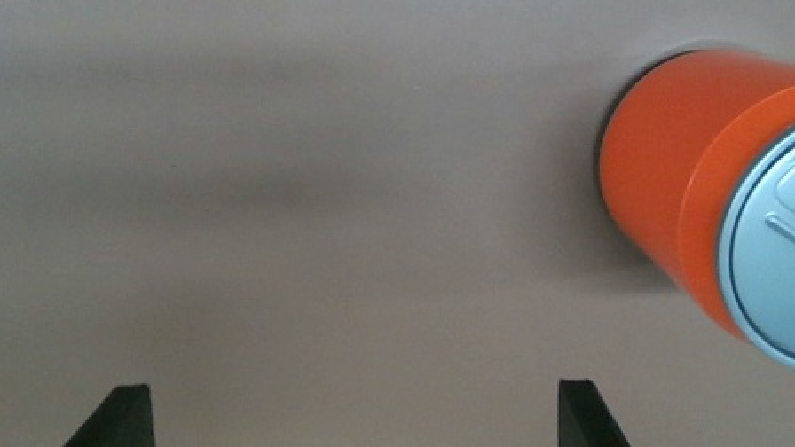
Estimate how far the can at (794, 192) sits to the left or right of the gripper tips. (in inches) 9.1 in to the right
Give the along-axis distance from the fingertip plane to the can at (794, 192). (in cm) approx. 21.5 cm
